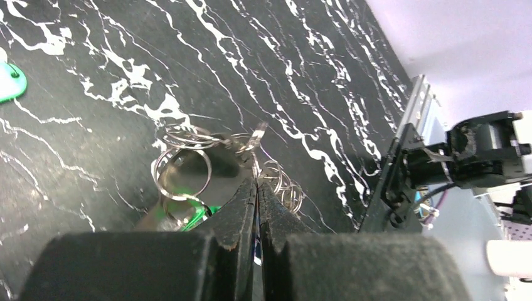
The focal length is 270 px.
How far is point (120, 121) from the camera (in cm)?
19.0
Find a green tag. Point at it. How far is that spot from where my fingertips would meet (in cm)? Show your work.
Where the fingertips would meet: at (256, 185), depth: about 14.9 cm
Green tag: at (14, 81), depth: about 15.5 cm
Ahead = object depth - fingertip depth = 15.5 - 14.9 = 0.6 cm
Right of the fingertips: about -14.0 cm
Down from the fingertips: about -5.9 cm
Total distance = sqrt(ahead^2 + right^2 + down^2) = sqrt(0.6^2 + (-14.0)^2 + (-5.9)^2) = 15.2 cm
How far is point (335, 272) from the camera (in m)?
0.03
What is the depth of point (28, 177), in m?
0.15
